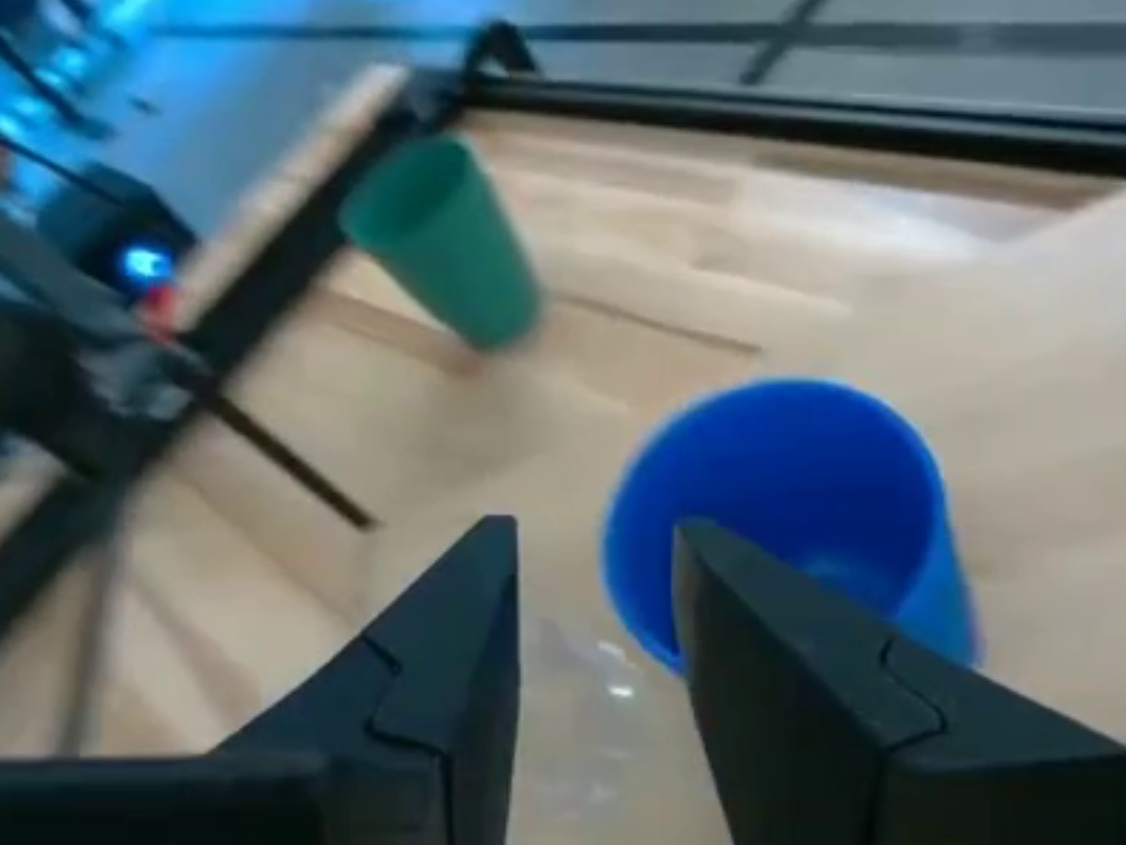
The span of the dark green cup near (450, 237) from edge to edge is 2.6 inches.
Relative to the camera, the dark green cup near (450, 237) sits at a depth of 18.3 inches.
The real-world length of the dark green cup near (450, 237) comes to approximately 4.9 inches.
